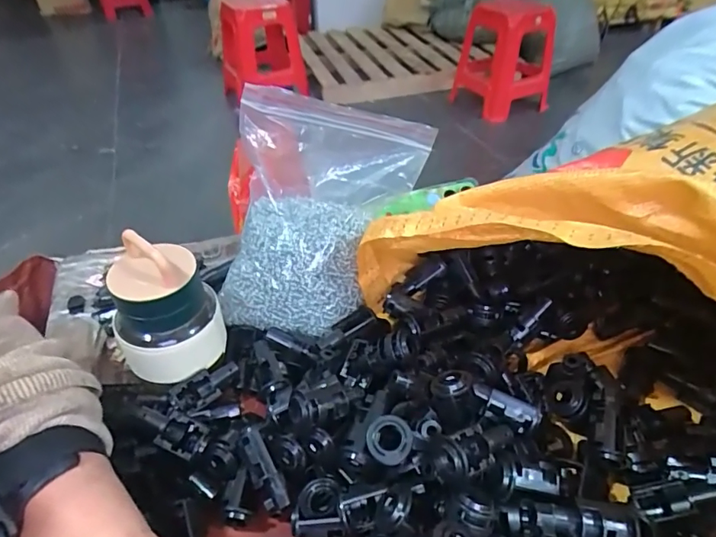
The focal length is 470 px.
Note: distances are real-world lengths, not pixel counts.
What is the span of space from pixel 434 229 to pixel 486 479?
0.154 metres

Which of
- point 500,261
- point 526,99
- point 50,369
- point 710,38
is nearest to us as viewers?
point 50,369

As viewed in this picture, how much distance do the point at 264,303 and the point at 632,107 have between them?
0.757m

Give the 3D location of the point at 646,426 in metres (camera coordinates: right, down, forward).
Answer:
(0.212, 0.116, 0.344)

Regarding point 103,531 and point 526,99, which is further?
point 526,99

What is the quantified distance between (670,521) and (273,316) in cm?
30.0

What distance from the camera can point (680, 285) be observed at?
427mm

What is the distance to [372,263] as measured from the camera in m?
0.389

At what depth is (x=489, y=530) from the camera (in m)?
0.244

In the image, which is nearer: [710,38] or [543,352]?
[543,352]

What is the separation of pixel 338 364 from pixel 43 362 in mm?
192

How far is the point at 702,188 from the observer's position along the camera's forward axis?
0.785 feet

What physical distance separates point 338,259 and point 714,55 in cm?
76.6

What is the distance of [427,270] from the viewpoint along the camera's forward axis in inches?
16.27

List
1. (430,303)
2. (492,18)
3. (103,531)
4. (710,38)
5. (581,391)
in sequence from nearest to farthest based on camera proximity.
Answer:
(103,531) → (581,391) → (430,303) → (710,38) → (492,18)

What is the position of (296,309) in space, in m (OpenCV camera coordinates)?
(-0.051, 0.033, 0.385)

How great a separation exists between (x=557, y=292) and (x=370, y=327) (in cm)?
18.2

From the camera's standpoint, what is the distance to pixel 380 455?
27.7 centimetres

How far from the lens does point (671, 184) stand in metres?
0.254

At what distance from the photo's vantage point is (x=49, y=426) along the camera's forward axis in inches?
9.83

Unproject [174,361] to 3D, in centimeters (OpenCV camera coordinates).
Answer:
(-13.6, 6.9, 34.8)

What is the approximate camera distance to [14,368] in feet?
0.868

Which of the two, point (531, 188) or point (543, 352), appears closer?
point (531, 188)
